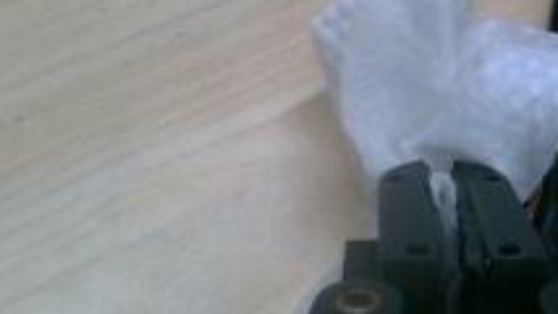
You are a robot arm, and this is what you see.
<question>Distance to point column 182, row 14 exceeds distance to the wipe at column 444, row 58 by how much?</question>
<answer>About 4.3 cm.</answer>
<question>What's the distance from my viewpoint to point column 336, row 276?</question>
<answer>11.9 cm or so.</answer>
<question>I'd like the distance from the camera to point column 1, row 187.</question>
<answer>12.2 cm.</answer>
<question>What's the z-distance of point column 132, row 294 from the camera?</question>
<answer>Depth: 11.6 cm.</answer>
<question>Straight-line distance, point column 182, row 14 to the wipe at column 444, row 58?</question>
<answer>Looks like 6.8 cm.</answer>
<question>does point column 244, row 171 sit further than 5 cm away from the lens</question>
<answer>Yes.</answer>
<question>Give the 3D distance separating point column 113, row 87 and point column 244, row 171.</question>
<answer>Straight line: 3.3 cm.</answer>
